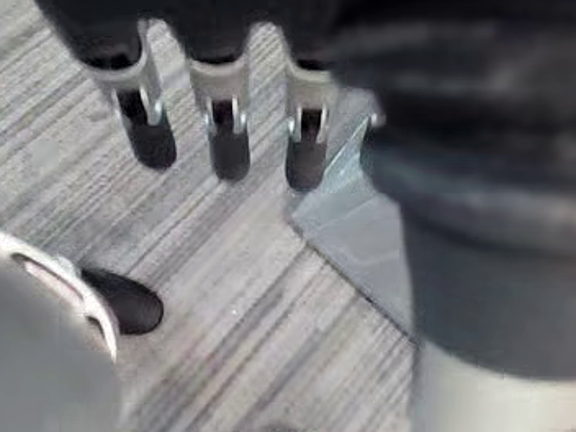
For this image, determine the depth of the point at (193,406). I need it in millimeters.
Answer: approx. 562mm
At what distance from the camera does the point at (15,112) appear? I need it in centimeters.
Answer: approx. 58cm
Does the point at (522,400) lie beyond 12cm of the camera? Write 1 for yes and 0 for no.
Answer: 0
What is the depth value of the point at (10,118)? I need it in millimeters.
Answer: approx. 580mm
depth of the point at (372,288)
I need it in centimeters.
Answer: approx. 65cm
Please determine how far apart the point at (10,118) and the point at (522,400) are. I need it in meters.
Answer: approx. 0.63m
